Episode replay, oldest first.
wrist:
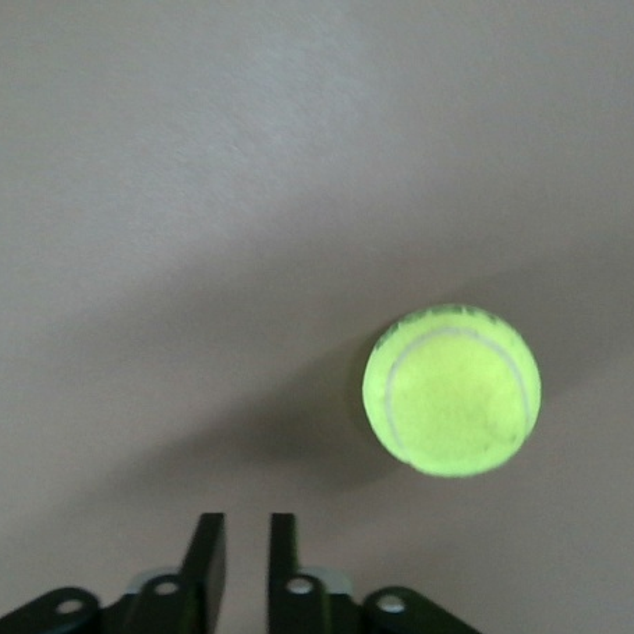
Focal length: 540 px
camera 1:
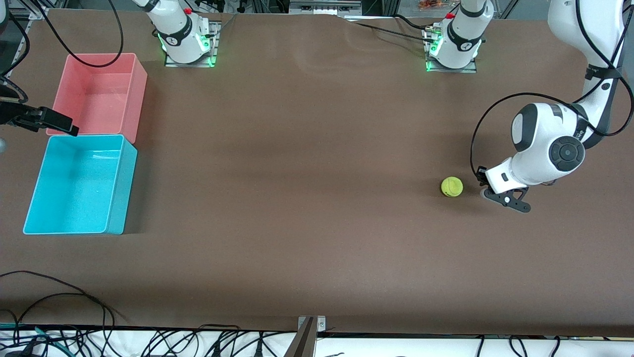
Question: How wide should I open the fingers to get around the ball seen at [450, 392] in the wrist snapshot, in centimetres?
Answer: 6.3 centimetres

